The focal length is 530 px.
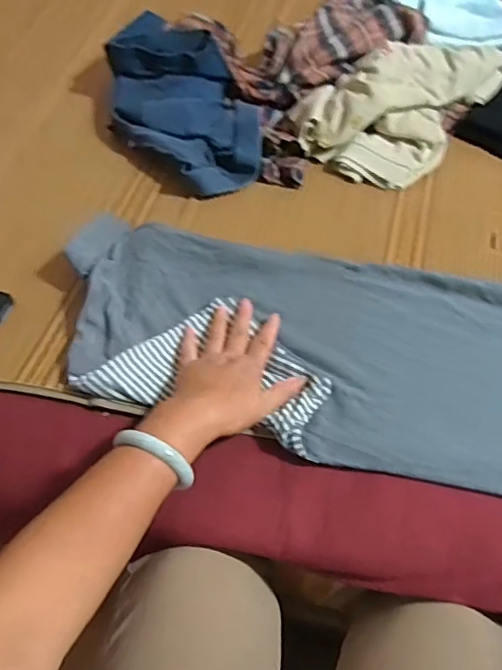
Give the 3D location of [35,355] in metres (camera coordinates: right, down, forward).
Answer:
(-0.229, 0.029, 0.597)

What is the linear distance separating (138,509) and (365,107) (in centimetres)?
58.3

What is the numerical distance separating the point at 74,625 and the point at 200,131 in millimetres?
619

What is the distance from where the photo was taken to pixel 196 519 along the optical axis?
479 mm

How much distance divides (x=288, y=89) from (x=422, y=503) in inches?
24.65

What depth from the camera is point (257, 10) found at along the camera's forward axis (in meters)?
1.027

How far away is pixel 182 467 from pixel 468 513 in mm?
257

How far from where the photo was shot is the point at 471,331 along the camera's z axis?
556 mm

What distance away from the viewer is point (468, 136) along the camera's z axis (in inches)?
30.59

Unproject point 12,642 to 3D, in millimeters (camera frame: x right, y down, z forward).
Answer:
(-148, 194, 317)

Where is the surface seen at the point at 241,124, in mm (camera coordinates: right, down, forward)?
(-7, -266, 761)

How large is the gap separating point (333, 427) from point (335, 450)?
0.025 meters

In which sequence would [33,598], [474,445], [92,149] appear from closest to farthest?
[33,598]
[474,445]
[92,149]

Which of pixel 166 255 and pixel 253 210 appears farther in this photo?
pixel 253 210

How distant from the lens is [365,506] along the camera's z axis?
1.536 ft

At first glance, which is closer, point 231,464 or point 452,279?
point 231,464

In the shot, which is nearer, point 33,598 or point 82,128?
point 33,598

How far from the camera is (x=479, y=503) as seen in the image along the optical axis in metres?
0.449

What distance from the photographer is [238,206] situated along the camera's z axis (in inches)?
28.59

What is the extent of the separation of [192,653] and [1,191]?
62.6 centimetres

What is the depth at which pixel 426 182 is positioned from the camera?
72.9 cm

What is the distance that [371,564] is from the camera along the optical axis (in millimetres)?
445

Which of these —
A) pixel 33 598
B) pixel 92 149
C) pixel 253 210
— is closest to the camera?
pixel 33 598
